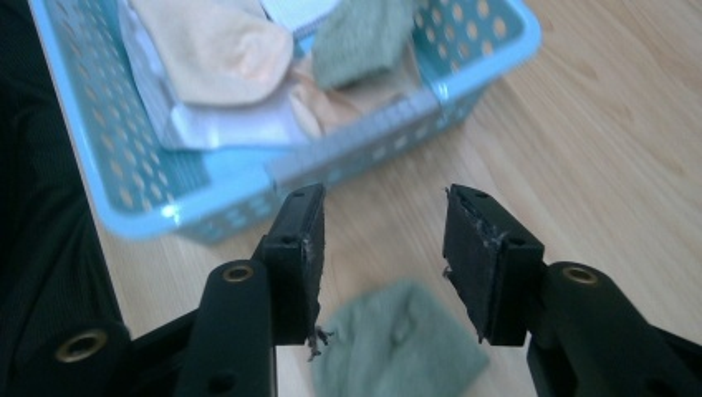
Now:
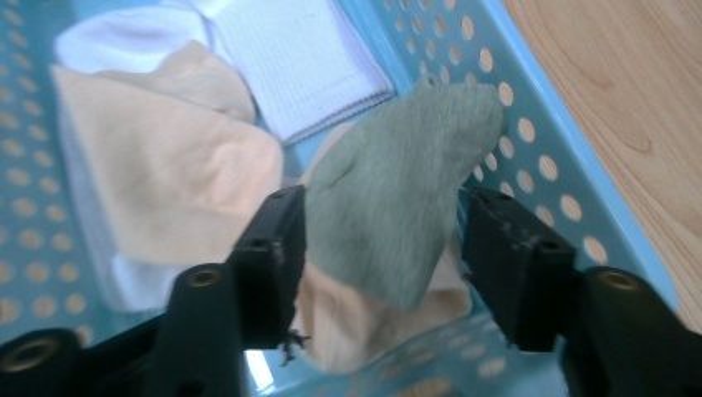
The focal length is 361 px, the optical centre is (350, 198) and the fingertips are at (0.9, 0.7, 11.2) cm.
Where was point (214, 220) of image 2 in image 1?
[244, 87]
